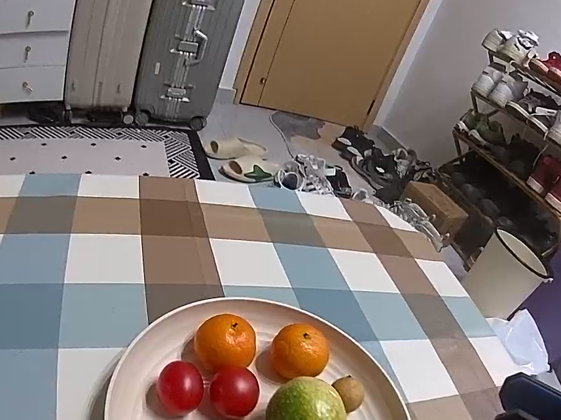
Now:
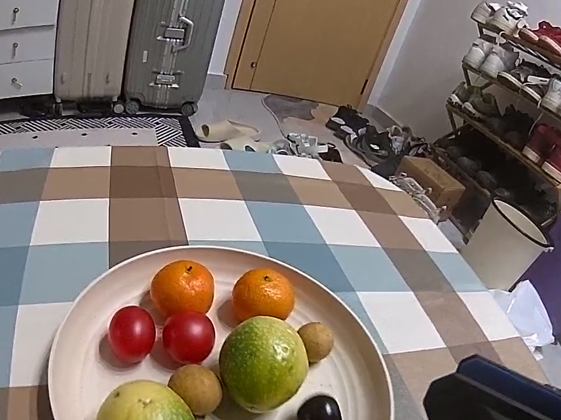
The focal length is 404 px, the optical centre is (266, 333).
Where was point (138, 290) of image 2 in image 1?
[180, 341]
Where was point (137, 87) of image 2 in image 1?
[147, 99]
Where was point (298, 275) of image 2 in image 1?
[328, 327]
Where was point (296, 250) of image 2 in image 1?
[323, 297]
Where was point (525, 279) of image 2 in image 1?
[524, 308]
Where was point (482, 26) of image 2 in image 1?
[492, 54]
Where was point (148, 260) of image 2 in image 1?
[191, 311]
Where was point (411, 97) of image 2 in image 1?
[417, 120]
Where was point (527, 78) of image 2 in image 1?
[535, 109]
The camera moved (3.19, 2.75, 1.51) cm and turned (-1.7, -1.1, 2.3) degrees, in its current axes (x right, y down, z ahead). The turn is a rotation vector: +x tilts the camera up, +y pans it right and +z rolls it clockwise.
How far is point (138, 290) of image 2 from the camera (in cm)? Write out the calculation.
Match in image 1: (180, 341)
Lens distortion: too large to triangulate
Estimated depth ≈ 25.6 cm
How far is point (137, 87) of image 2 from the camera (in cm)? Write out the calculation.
Match in image 1: (147, 99)
Lens distortion: too large to triangulate
Estimated depth ≈ 139.3 cm
